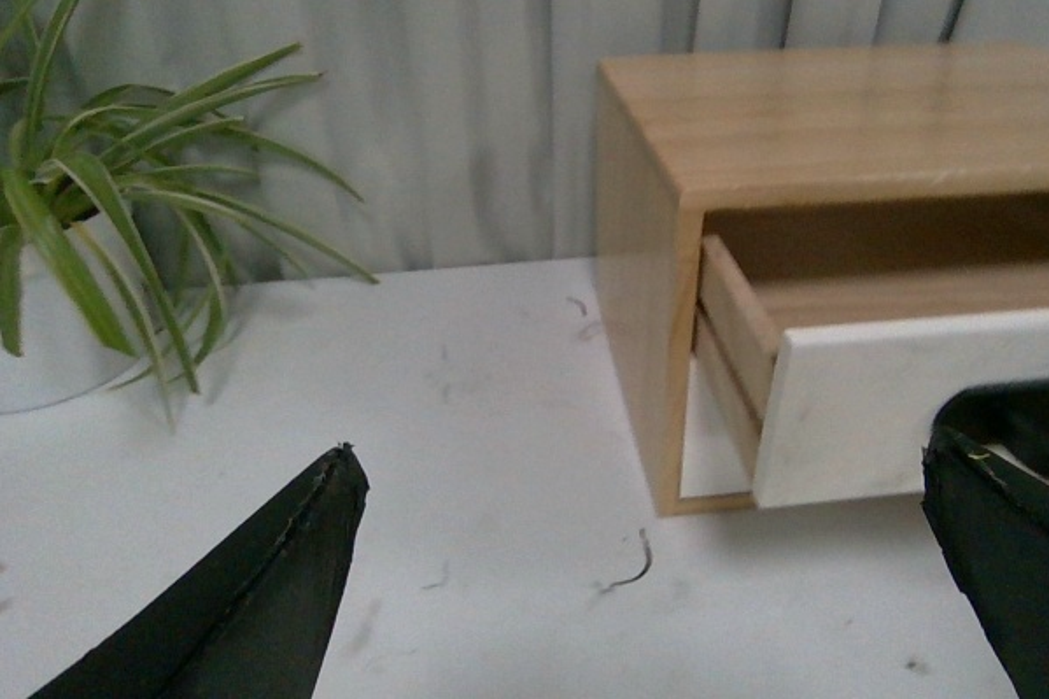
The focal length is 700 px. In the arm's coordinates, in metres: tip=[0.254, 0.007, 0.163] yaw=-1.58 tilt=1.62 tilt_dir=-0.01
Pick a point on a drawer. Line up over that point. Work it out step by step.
Drawer: at (858, 403)
Spot straight below the gripper: below the image
Gap right in the image ≈ 0.096 m
Gap up in the image ≈ 0.113 m
Image right, in the arm's axes = (cos(yaw), sin(yaw)) = (cos(-1.58), sin(-1.58)) = (-0.009, -1.000)
Image up, in the arm's axes = (-sin(yaw), cos(yaw)) = (1.000, -0.009)
Move = gap right * image right + gap up * image up = 0.096 * (-0.009, -1.000) + 0.113 * (1.000, -0.009) = (0.112, -0.097) m
Target = tip + move = (0.254, 0.007) + (0.112, -0.097) = (0.366, -0.090) m
Distance to move = sqrt(0.112^2 + (-0.097)^2) = 0.148 m
Lined up before moving (within 0.02 m)? 0.148 >= 0.02, so no
